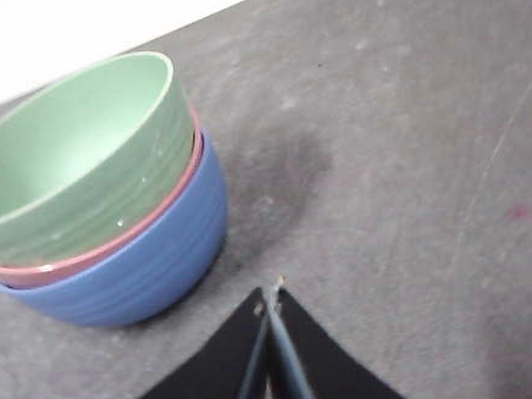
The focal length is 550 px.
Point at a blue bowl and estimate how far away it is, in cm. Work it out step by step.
Position in the image: (139, 281)
Opposite edges: (48, 315), (226, 192)
Size in the image = √((226 - 48)² + (315 - 192)²) = 216 px
Real size ≈ 11.5 cm
Distance = focal length × real size / size in the image = 550 × 11.5 / 216 = 29.3 cm
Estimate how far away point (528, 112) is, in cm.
32.1
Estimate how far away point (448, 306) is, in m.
0.249
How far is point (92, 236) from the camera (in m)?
0.253
